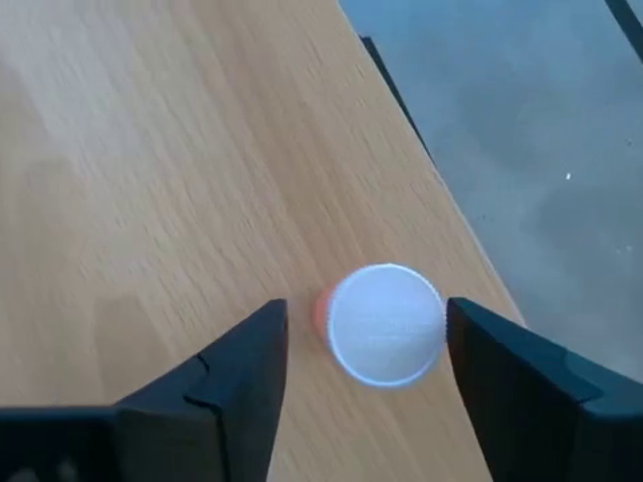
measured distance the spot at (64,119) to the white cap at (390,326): 134 millimeters.
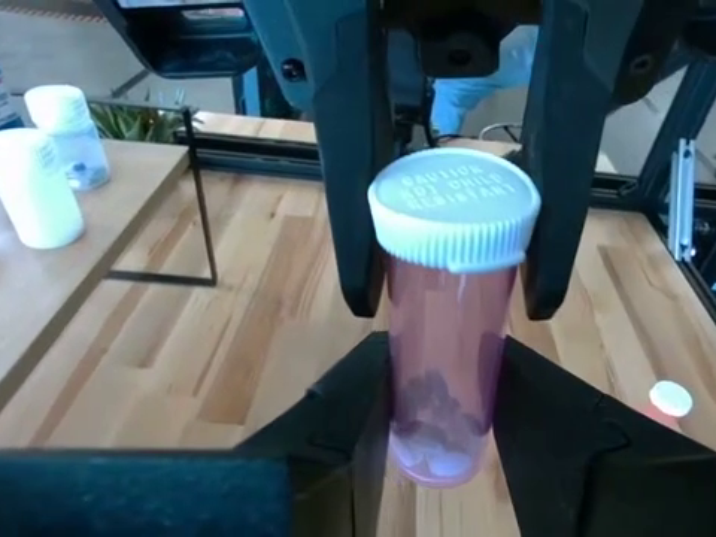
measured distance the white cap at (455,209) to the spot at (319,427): 38 millimeters.
